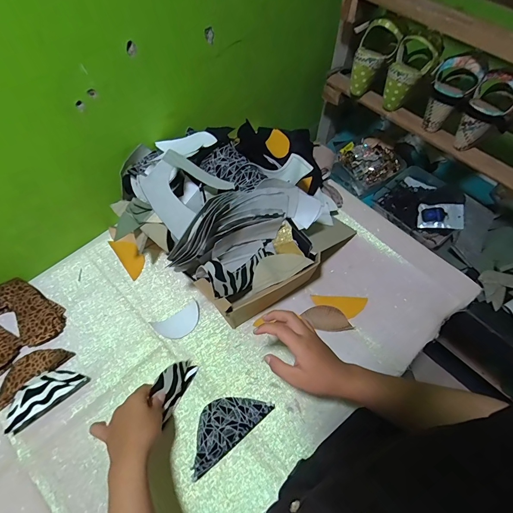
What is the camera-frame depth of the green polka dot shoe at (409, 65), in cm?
66.8
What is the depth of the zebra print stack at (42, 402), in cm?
52.7
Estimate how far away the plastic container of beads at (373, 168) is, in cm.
91.8
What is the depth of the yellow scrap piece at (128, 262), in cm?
66.4
